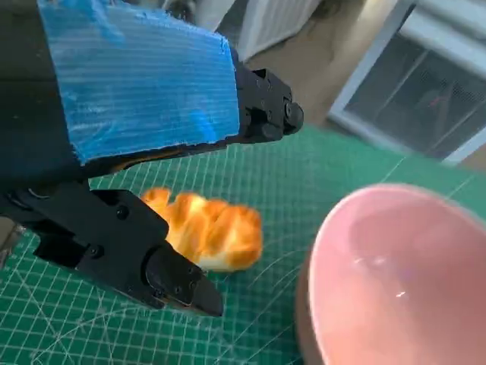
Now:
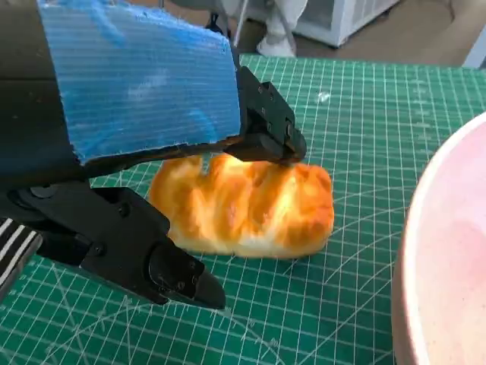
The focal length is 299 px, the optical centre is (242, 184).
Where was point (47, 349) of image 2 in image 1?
[31, 354]
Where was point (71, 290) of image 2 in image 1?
[47, 303]
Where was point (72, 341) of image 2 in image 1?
[55, 346]
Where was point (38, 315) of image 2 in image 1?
[16, 327]
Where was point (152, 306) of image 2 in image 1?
[124, 310]
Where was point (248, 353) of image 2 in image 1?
[200, 338]
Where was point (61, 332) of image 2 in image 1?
[42, 339]
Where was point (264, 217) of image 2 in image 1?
[219, 244]
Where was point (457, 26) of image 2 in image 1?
[332, 70]
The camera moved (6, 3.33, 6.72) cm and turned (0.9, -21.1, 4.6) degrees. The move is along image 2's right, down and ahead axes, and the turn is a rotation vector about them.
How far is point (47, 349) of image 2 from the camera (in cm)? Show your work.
In image 1: (31, 354)
Lens distortion: small
With the camera's turn undone = (31, 354) rotated by (-0.9, 21.1, -4.6) degrees = (177, 344)
Shift in x = 177 − 47 = 130 px
Pixels from centre = 177 − 242 = -65 px
Depth = (focal length × move right − pixels from centre × move ahead) ÷ shift = (299 × 6 − (-65) × 6.72) ÷ 130 = (1794 − (-436.8)) ÷ 130 = 2230.8 ÷ 130 = 17.2 cm
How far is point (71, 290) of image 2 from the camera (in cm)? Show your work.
In image 1: (47, 303)
Lens distortion: small
With the camera's turn undone = (47, 303) rotated by (-0.9, 21.1, -4.6) degrees = (186, 301)
Shift in x = 186 − 71 = 115 px
Pixels from centre = 186 − 242 = -56 px
Depth = (focal length × move right − pixels from centre × move ahead) ÷ shift = (299 × 6 − (-56) × 6.72) ÷ 115 = (1794 − (-376.32)) ÷ 115 = 2170.32 ÷ 115 = 18.9 cm
